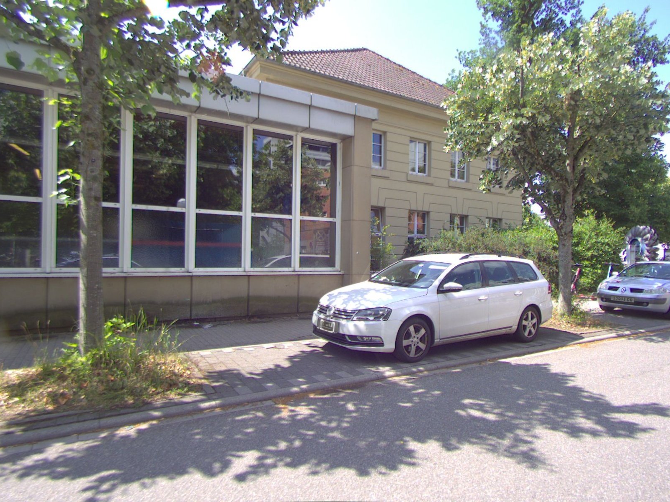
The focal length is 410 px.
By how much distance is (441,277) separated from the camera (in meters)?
6.15

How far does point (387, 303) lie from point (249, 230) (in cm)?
427

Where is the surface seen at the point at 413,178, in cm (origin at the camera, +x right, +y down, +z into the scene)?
(350, -315, 1858)

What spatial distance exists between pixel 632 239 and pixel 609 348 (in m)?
21.2

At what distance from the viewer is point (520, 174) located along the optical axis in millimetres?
9844

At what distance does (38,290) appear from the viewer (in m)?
6.87

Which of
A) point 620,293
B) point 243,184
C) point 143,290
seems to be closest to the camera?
point 143,290

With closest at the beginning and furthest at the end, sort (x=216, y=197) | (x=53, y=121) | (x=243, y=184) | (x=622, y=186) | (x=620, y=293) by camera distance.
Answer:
(x=53, y=121), (x=243, y=184), (x=620, y=293), (x=216, y=197), (x=622, y=186)

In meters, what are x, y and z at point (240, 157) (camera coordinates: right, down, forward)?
(-2.01, -1.93, 8.84)

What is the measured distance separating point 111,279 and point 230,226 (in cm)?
324

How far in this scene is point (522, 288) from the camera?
23.5ft

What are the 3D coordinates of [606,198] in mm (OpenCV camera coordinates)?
(18135, -3362, 27610)

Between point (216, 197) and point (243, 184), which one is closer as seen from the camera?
point (243, 184)

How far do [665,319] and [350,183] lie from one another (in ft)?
26.7

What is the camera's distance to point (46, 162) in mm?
7007

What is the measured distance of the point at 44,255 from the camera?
701 centimetres

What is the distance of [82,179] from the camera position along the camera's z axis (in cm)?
428

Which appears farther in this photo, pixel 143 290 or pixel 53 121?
pixel 143 290

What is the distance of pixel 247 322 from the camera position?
327 inches

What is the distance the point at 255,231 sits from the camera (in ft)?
33.4

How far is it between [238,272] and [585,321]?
24.4 feet

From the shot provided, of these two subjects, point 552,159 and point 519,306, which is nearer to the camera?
point 519,306

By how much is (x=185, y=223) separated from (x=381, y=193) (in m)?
10.9
